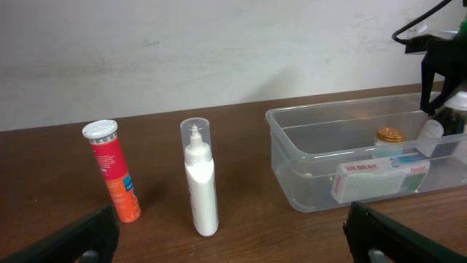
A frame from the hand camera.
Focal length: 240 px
Q1. Is the white bottle at (198, 156) within a radius of 0.07 metres around the gripper fingertips? Write 1 for yes and 0 for no.
A1. 0

Q2. So is the container at (323, 132) left of the fingers, or right of them?
A2. Right.

Q3. What's the left-right separation from the fingertips to the white cap at (99, 128), in meters?
A3. 0.142 metres to the left.

Q4. Would the white cap at (99, 128) remain out ahead of the end effector after it moves 0.08 metres forward? Write 1 for yes and 0 for no.
A4. 1

Q5. How much more must the gripper move forward for its fingers to be level with the container at (323, 132), in meters?
A5. 0.285 metres.

